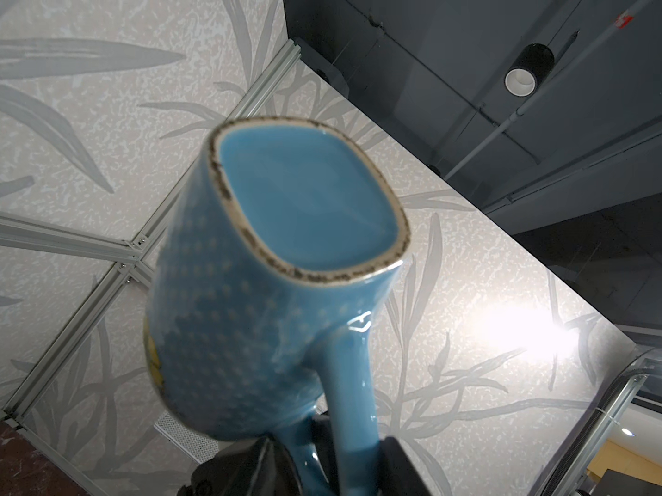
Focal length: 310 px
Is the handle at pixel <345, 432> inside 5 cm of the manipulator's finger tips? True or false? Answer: True
